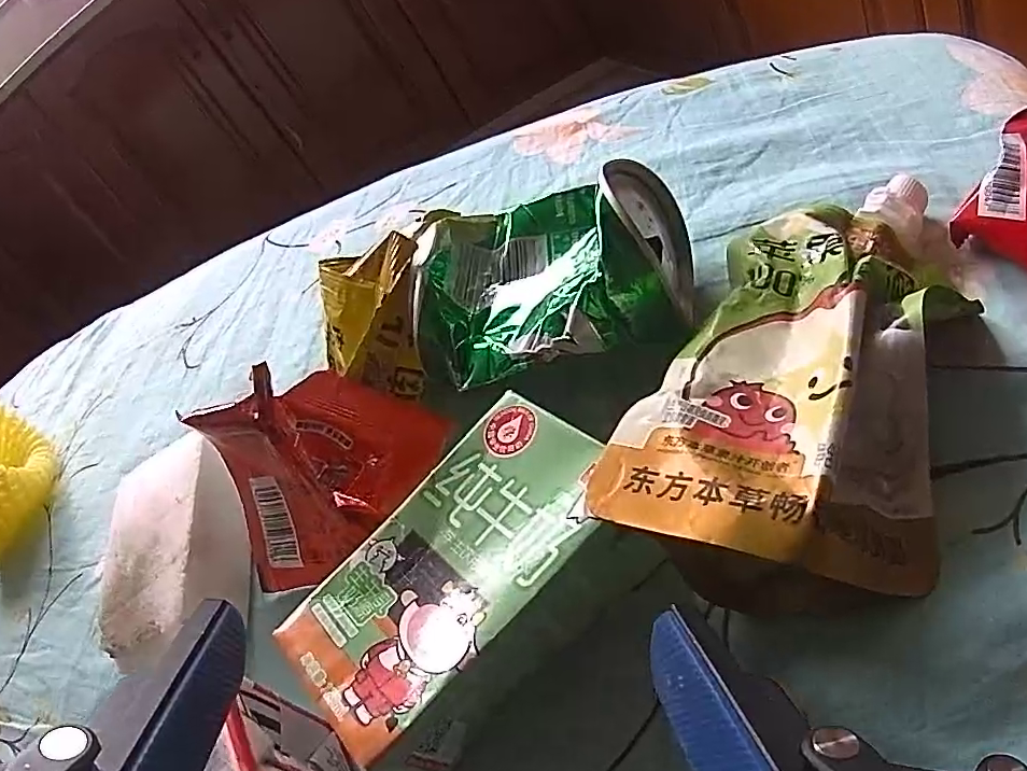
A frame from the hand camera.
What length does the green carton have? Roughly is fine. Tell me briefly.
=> About 76 mm.
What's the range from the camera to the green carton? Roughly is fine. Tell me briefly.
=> Estimated at 138 mm.
